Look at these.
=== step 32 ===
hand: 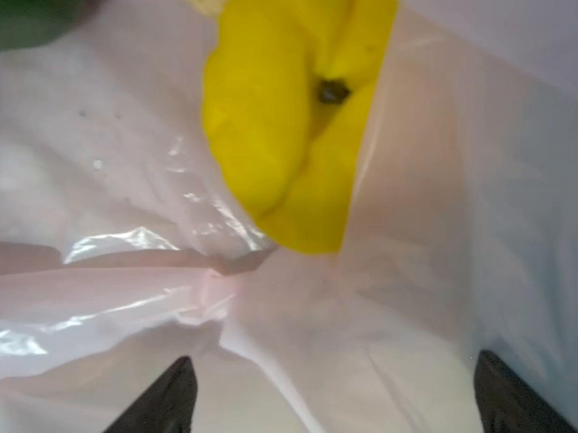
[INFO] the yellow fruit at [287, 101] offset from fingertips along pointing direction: 1in
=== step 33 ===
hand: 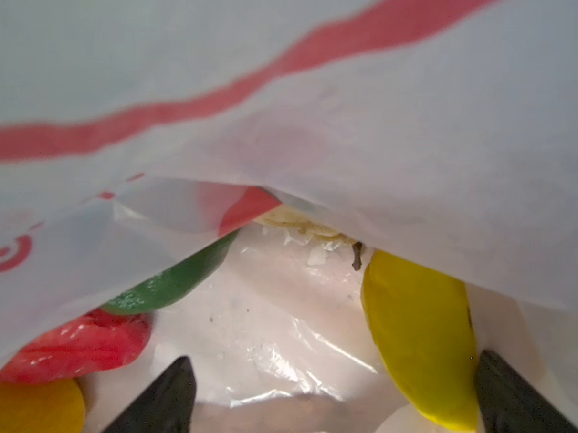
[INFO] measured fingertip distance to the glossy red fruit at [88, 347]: 5in
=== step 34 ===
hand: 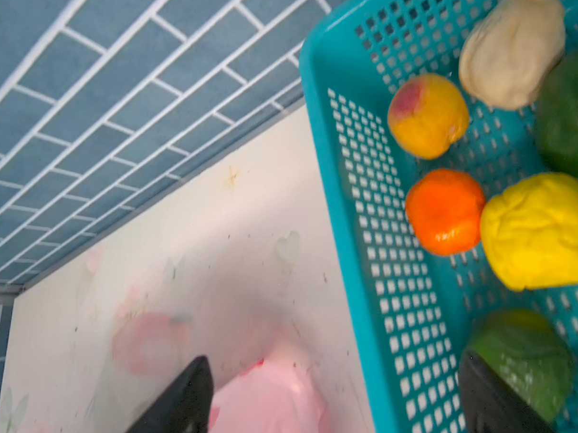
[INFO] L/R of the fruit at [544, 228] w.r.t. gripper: Right
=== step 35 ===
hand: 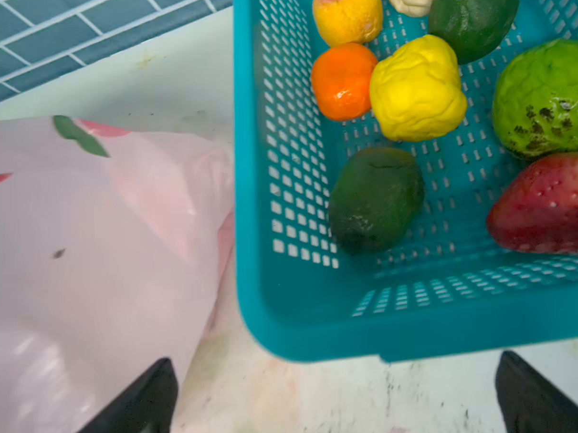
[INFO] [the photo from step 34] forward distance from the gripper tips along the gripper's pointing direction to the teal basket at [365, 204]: 6in
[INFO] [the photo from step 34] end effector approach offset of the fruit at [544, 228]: 4in
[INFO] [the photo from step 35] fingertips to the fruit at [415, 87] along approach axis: 6in
